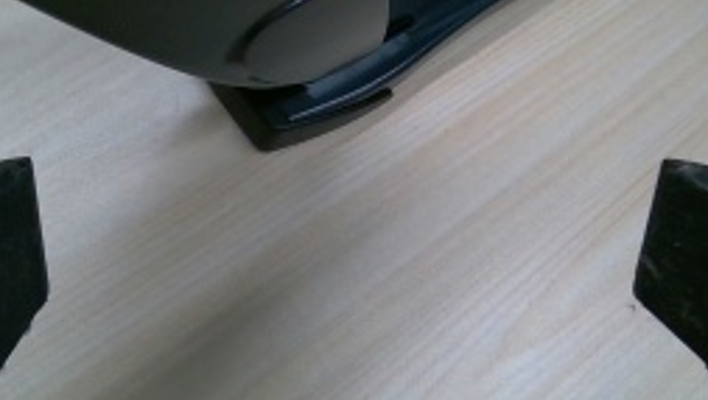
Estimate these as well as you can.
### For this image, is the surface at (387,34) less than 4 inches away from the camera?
Nope.

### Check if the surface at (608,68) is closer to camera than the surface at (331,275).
Nope.

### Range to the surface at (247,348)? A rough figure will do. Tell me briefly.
About 7 inches from the camera.

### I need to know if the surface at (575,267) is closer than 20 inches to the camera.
Yep.

